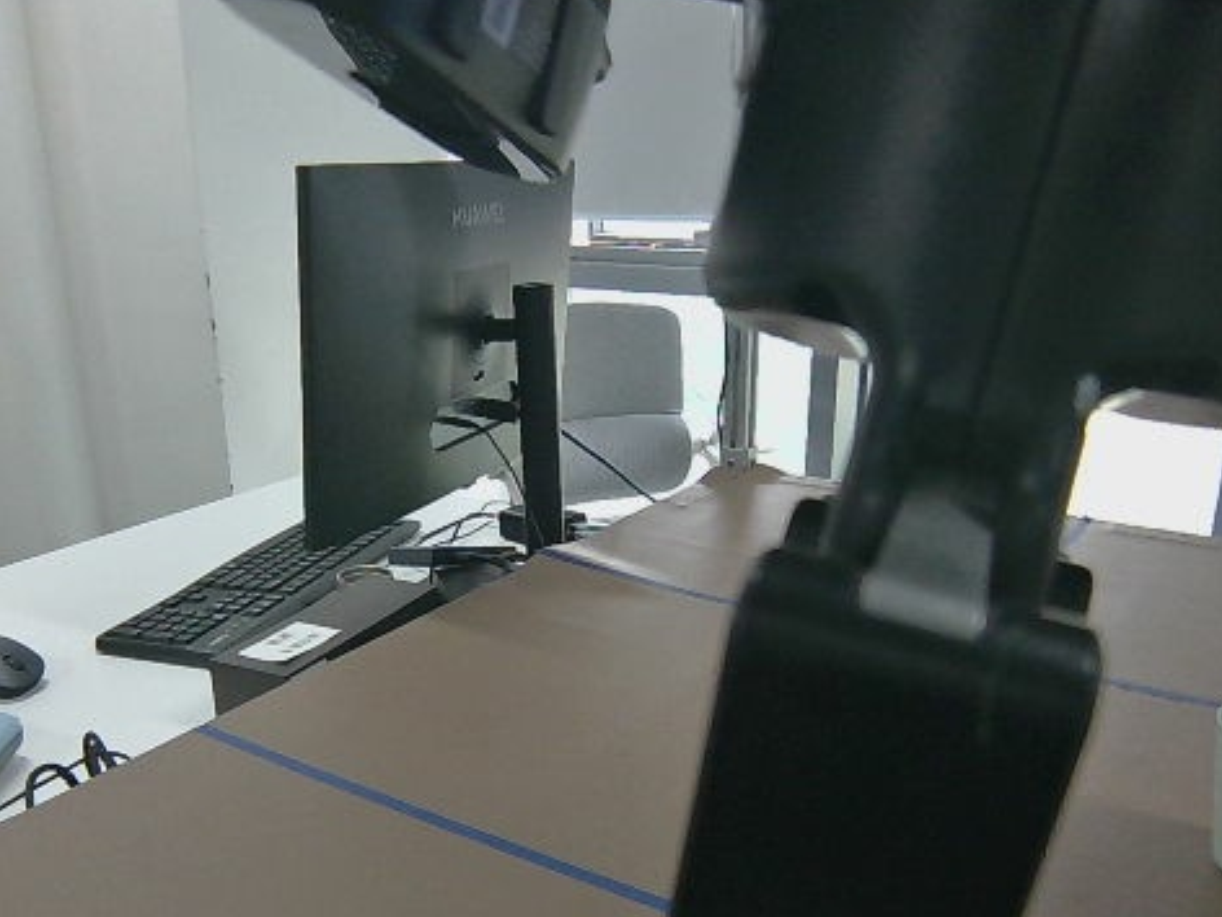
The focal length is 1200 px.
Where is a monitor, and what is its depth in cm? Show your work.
Location: (412, 252)
Opposite edges: (433, 161), (441, 495)
Size in the image = √((441 - 433)² + (495 - 161)²) = 334 px
True size ≈ 31.6 cm
Depth = focal length × true size / size in the image = 1200 × 31.6 / 334 = 113.5 cm
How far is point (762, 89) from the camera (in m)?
0.140
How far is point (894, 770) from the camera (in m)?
0.126
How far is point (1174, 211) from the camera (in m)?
0.119
